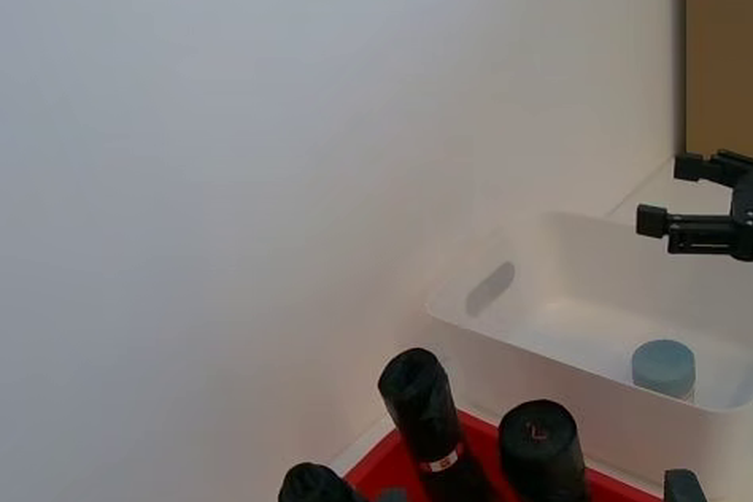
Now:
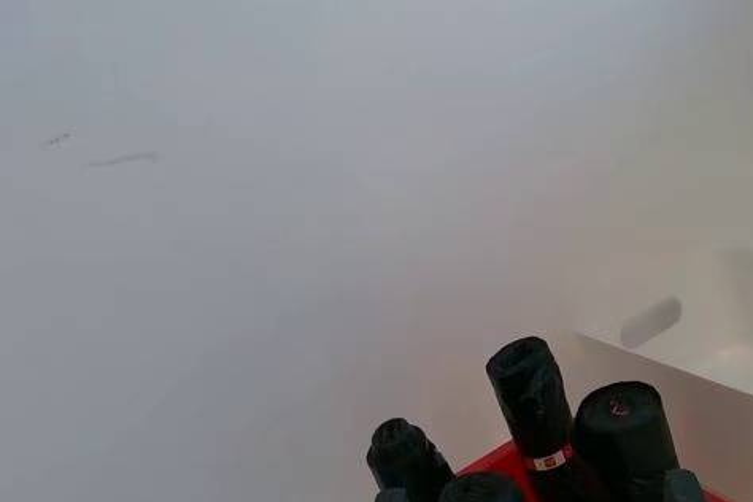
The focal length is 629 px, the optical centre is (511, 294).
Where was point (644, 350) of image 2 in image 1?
[486, 315]
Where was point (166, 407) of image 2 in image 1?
out of view
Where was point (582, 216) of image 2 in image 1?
[421, 191]
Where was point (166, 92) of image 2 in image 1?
out of view
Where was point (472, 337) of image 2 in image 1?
[323, 329]
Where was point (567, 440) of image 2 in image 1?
[459, 439]
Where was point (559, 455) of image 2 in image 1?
[453, 454]
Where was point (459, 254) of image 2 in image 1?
[305, 248]
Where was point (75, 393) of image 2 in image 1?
out of view
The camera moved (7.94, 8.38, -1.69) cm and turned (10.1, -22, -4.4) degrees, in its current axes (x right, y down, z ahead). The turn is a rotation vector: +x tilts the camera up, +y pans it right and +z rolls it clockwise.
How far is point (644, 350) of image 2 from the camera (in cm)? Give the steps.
In image 1: (486, 315)
Lens distortion: small
With the camera's turn undone = (486, 315) rotated by (-10.1, 22, 4.4) degrees = (733, 442)
Parallax in y = 442 - 350 = 92 px
Pixels from centre = 442 - 294 = 148 px
Depth = (focal length * move down - pixels from centre * move ahead) / parallax = (629 * 8.38 - 148 * (-1.69)) / 92 = (5271.02 - (-250.12)) / 92 = 5521.14 / 92 = 60.0 cm
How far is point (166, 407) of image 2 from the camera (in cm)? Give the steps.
In image 1: out of view, so can't triangulate
Depth ~ 45.0 cm
